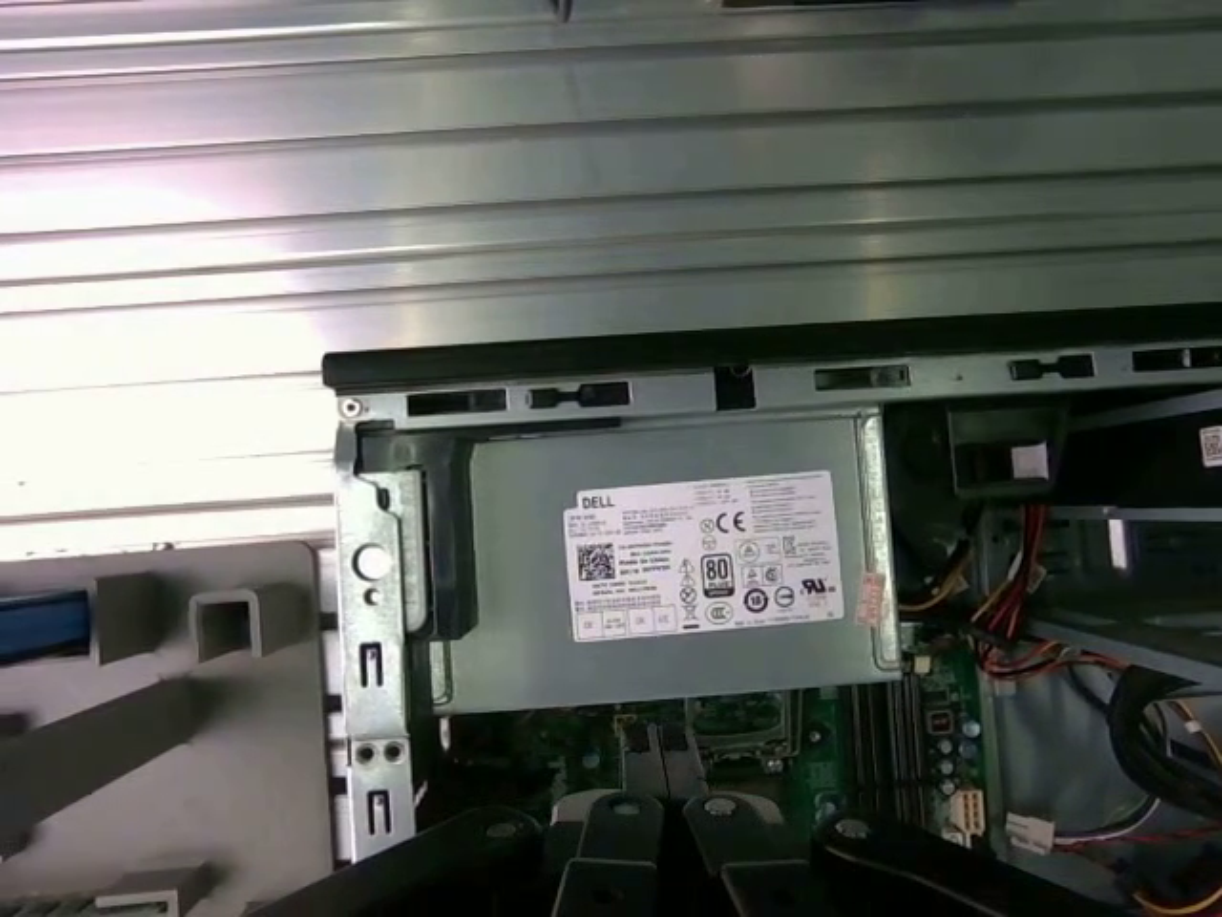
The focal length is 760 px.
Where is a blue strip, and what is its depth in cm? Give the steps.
Position in the image: (39, 619)
Endpoints: (41, 596), (47, 655)
Span in the image = sqrt((47 - 41)^2 + (655 - 596)^2) = 59 px
True span ≈ 2.4 cm
Distance from the camera = focal length * true span / span in the image = 760 * 2.4 / 59 = 30.9 cm
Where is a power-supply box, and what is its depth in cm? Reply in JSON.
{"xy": [669, 575], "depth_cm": 21.4}
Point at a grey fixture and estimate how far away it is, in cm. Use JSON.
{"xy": [193, 633], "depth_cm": 32.1}
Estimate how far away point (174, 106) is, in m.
0.379
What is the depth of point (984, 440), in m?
0.221
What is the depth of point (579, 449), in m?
0.214
